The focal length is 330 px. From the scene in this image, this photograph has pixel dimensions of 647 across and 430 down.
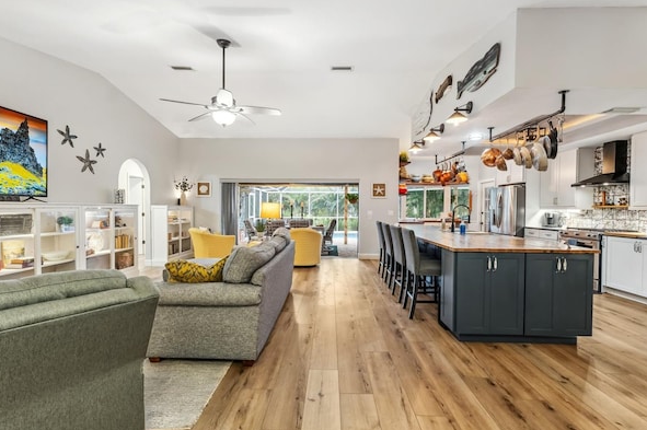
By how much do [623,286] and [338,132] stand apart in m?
5.60

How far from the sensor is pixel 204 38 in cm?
369

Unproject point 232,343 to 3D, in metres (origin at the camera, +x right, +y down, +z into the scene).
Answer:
(-0.69, 0.98, 2.51)

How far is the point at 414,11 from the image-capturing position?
300 cm

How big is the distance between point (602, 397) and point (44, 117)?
647cm

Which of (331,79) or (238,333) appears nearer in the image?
(238,333)

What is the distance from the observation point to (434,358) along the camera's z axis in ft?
8.81

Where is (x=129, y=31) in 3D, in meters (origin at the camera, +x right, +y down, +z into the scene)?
(-2.10, -1.99, 3.55)

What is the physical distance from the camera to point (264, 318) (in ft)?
8.90

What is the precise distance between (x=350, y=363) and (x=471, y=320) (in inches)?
48.3

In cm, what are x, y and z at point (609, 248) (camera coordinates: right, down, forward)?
(412, 49, 479)

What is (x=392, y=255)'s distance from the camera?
4.95 meters

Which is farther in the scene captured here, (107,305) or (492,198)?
(492,198)

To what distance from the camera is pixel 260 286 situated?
8.56 ft

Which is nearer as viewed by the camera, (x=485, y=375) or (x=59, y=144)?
(x=485, y=375)

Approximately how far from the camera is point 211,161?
313 inches

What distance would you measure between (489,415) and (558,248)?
5.87 feet

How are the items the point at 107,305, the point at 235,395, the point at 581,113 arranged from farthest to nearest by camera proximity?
the point at 581,113
the point at 235,395
the point at 107,305

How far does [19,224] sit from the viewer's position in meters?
3.74

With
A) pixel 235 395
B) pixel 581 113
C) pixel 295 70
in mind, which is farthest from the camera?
pixel 295 70

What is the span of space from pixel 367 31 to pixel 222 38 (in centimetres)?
159

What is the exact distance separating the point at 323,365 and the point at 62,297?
6.08 feet

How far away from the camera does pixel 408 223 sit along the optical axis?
890cm
